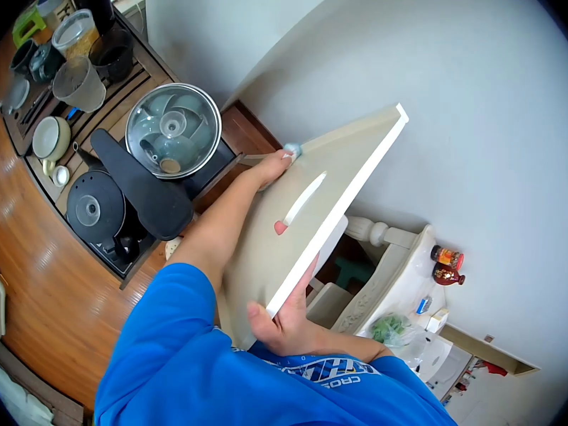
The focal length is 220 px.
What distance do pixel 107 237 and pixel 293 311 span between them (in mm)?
269

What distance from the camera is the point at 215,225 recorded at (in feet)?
0.901

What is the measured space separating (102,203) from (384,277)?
0.807 m

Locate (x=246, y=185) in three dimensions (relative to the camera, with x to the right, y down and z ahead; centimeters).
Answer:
(-6.3, -4.6, 36.0)

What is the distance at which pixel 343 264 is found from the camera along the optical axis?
153.7 centimetres

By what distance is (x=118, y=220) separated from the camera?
241 millimetres

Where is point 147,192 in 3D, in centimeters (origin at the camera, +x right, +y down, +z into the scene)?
(-14.9, -2.3, 20.6)

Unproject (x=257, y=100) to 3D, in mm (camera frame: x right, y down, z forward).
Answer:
(-120, -507, 888)

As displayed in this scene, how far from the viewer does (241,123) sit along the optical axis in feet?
3.472

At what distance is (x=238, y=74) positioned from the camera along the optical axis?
0.507m

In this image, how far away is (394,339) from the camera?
0.540 m

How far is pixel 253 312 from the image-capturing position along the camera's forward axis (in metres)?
0.181

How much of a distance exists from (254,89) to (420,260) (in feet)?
3.119

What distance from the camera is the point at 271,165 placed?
1.397 feet

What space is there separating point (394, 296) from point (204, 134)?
2.404 feet

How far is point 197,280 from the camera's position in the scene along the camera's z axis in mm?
209
